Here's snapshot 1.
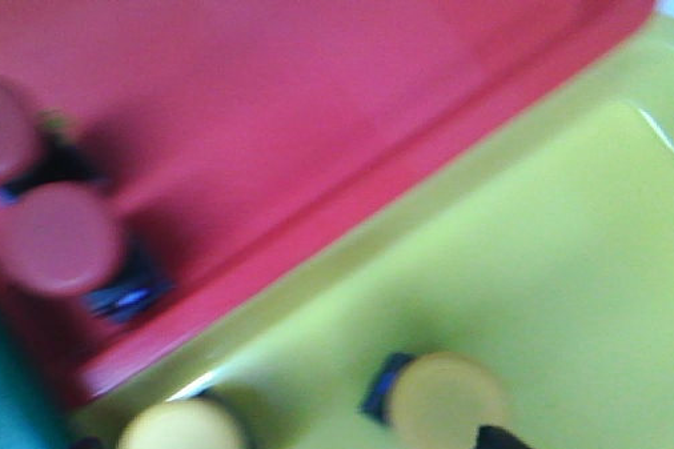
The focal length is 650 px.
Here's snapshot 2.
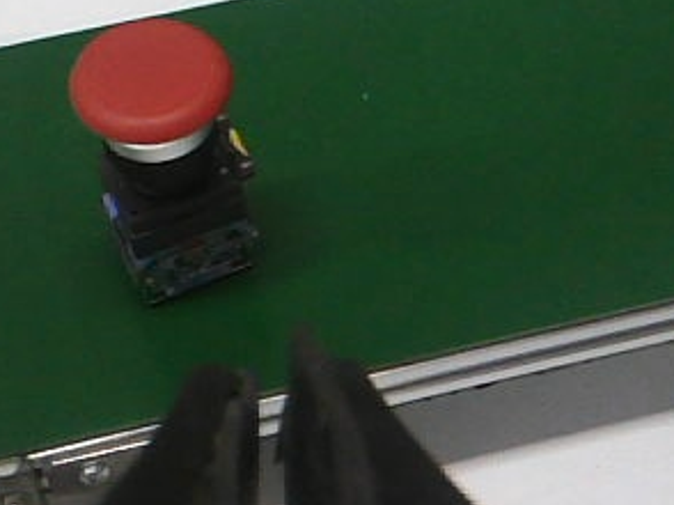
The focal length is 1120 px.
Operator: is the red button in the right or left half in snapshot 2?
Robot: left
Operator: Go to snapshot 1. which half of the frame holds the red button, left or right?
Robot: left
